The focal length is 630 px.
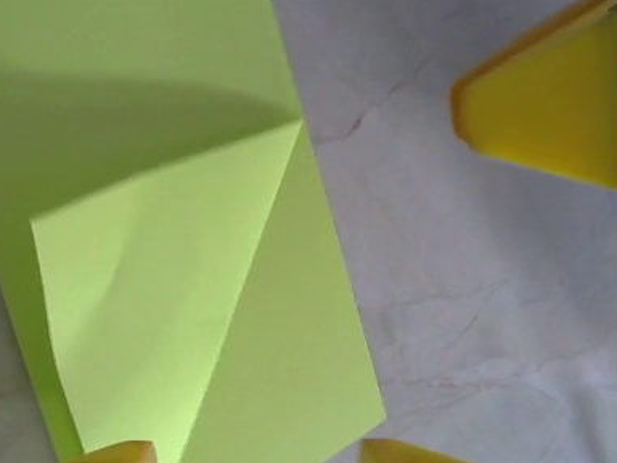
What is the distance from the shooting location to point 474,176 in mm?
236

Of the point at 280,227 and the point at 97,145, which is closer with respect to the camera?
the point at 97,145

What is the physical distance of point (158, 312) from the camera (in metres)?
0.148

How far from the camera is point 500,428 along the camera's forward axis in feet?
0.768

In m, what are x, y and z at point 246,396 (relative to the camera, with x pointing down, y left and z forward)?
(0.043, 0.016, 0.165)

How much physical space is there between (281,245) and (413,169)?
0.205ft

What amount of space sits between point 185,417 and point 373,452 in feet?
0.257

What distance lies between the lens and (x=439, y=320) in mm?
217

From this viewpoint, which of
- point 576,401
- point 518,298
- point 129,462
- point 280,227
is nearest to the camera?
point 129,462

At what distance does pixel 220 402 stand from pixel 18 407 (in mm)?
51

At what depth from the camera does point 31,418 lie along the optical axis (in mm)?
129

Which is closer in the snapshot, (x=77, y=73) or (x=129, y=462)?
(x=129, y=462)

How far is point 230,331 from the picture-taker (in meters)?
0.163

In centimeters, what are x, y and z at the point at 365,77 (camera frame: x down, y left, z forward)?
(-4.9, -1.8, 20.3)

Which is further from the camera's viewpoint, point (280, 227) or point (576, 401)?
point (576, 401)

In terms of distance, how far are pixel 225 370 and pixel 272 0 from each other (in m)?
0.105

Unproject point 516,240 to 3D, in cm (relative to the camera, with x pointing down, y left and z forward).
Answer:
(0.3, -8.0, 25.1)

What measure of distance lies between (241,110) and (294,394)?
0.080m

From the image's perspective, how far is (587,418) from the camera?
0.273 m

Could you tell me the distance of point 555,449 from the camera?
0.840 ft

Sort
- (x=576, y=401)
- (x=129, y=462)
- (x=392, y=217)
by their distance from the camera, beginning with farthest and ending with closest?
(x=576, y=401), (x=392, y=217), (x=129, y=462)

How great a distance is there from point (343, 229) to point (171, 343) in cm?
6.6

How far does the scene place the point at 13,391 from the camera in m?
0.127
